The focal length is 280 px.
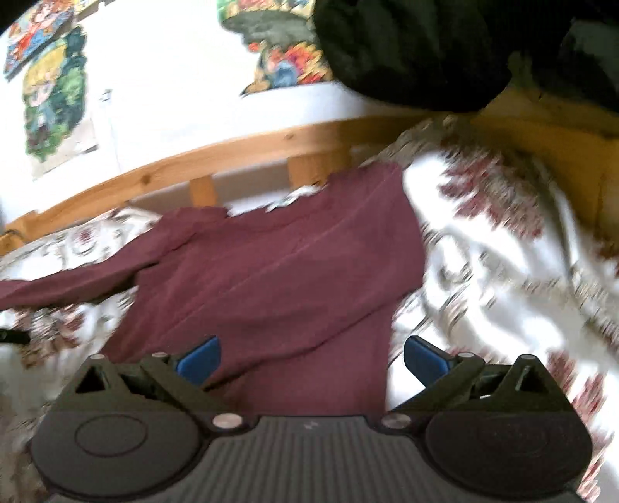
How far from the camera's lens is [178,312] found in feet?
0.971

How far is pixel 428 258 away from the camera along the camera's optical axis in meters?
0.281

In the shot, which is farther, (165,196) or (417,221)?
(165,196)

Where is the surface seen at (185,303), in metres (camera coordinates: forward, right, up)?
(0.307, -0.146, -0.042)

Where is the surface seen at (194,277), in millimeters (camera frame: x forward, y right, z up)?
(342, -150, -12)

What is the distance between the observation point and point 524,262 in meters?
0.234

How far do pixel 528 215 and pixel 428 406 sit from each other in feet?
1.043

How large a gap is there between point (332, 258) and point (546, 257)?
0.239 meters

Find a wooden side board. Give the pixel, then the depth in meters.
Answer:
(541, 139), 0.291 meters

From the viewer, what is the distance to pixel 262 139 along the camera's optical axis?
0.463m

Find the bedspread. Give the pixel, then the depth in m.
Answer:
[503, 271], 0.233 m

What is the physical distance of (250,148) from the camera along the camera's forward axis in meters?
0.467

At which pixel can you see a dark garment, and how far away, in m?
[425,46], 0.208 m

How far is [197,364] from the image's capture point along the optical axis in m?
0.101

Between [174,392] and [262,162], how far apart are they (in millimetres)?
473

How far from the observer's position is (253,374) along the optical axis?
222mm

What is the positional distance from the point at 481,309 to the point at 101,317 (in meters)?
0.468

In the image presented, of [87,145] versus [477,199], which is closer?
[477,199]

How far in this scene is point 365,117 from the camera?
0.472 metres

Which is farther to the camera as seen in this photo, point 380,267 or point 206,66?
point 206,66
